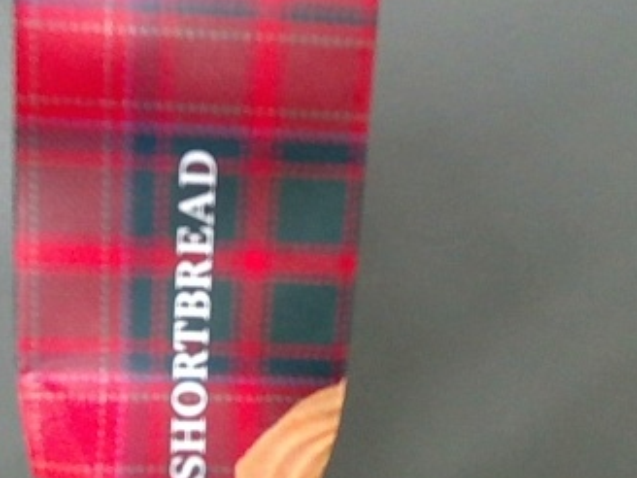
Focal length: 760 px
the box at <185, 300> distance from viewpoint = 8.4 centimetres
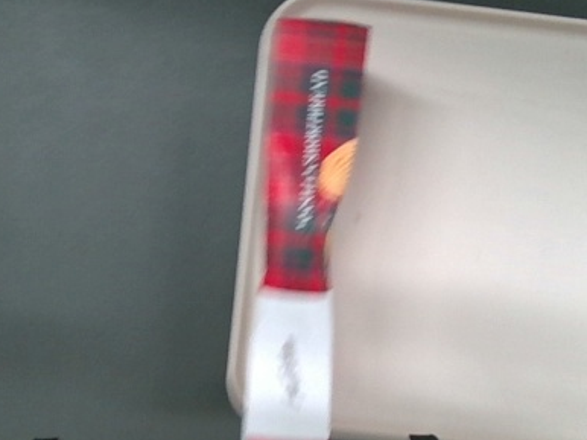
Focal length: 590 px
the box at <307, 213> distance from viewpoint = 28.3 centimetres
